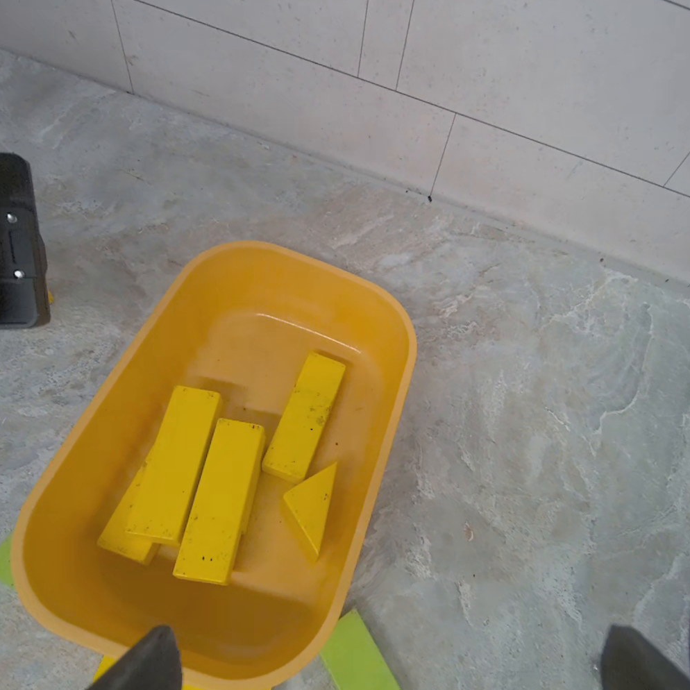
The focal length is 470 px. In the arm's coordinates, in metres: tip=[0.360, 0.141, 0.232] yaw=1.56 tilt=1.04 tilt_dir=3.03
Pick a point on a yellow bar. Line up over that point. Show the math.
Yellow bar: pixel (226, 489)
Spot straight below the gripper: (330, 680)
Error right in the picture ≈ -0.071 m
Error up in the picture ≈ 0.090 m
Picture right, in the arm's axes = (cos(yaw), sin(yaw)) = (cos(1.56), sin(1.56)) = (0.011, 1.000)
Picture up, in the arm's axes = (-sin(yaw), cos(yaw)) = (-1.000, 0.011)
Move = error right · picture right + error up · picture up = -0.071 · (0.011, 1.000) + 0.090 · (-1.000, 0.011) = (-0.091, -0.070) m
New position = tip + move = (0.360, 0.141) + (-0.091, -0.070) = (0.269, 0.071) m
Length of the move = √((-0.091)² + (-0.070)²) = 0.115 m
Lined up to begin with (within 0.02 m)? 0.115 ≥ 0.02, so no
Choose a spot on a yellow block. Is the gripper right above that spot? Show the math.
Yellow block: pixel (309, 402)
Spot straight below the gripper: (330, 680)
Error right in the picture ≈ -0.028 m
Error up in the picture ≈ 0.159 m
Picture right, in the arm's axes = (cos(yaw), sin(yaw)) = (cos(1.56), sin(1.56)) = (0.011, 1.000)
Picture up, in the arm's axes = (-sin(yaw), cos(yaw)) = (-1.000, 0.011)
Move = error right · picture right + error up · picture up = -0.028 · (0.011, 1.000) + 0.159 · (-1.000, 0.011) = (-0.159, -0.026) m
New position = tip + move = (0.360, 0.141) + (-0.159, -0.026) = (0.201, 0.115) m
Length of the move = √((-0.159)² + (-0.026)²) = 0.161 m
Lined up (within 0.02 m)? 0.161 ≥ 0.02, so no
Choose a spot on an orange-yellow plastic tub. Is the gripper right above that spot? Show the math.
Orange-yellow plastic tub: pixel (254, 305)
Spot straight below the gripper: (330, 680)
Error right in the picture ≈ -0.080 m
Error up in the picture ≈ 0.237 m
Picture right, in the arm's axes = (cos(yaw), sin(yaw)) = (cos(1.56), sin(1.56)) = (0.011, 1.000)
Picture up, in the arm's axes = (-sin(yaw), cos(yaw)) = (-1.000, 0.011)
Move = error right · picture right + error up · picture up = -0.080 · (0.011, 1.000) + 0.237 · (-1.000, 0.011) = (-0.238, -0.077) m
New position = tip + move = (0.360, 0.141) + (-0.238, -0.077) = (0.122, 0.064) m
Length of the move = √((-0.238)² + (-0.077)²) = 0.250 m
Lined up (within 0.02 m)? 0.250 ≥ 0.02, so no
